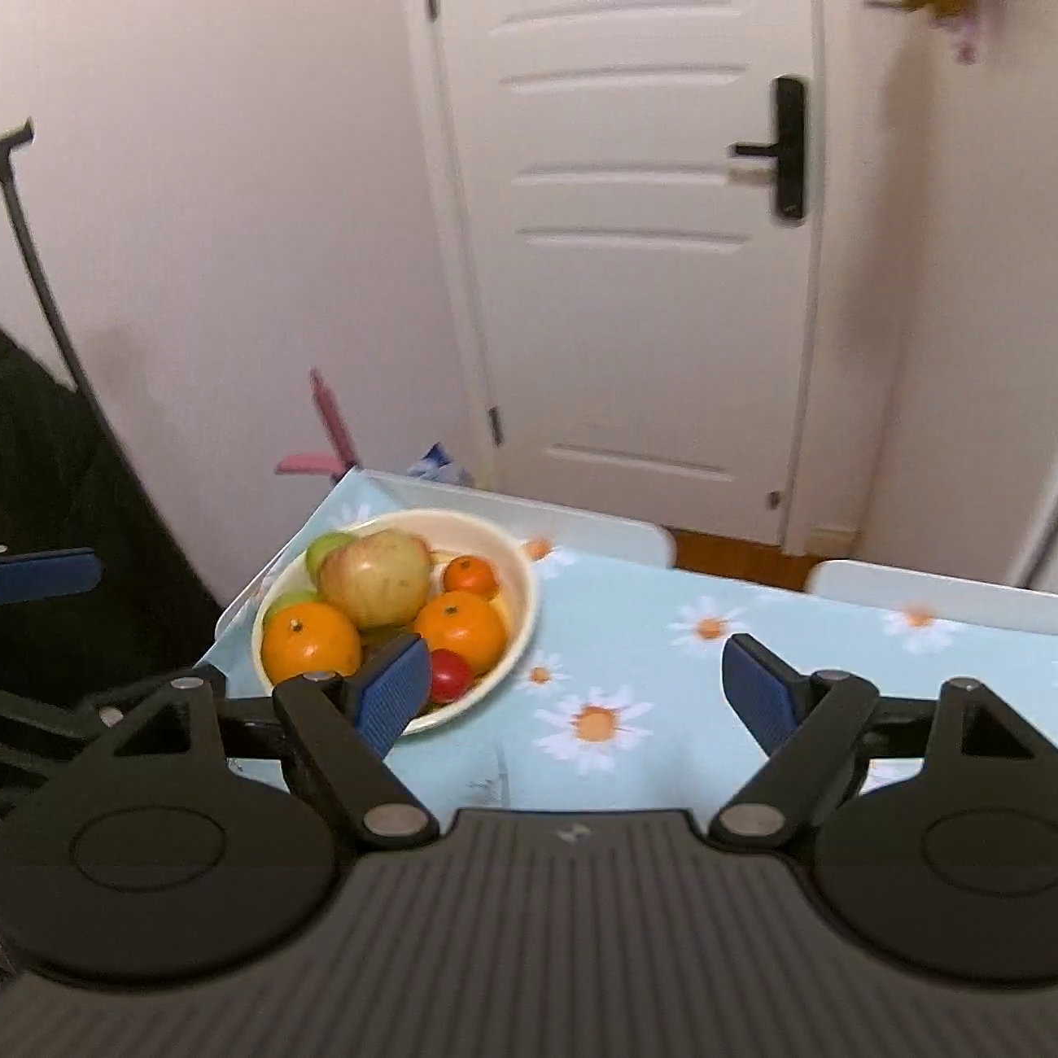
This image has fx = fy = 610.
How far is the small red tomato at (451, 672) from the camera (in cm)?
34.0
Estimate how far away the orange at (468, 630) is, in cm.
37.3
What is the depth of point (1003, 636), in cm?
34.2
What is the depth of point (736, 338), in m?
1.194
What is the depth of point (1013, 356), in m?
0.443
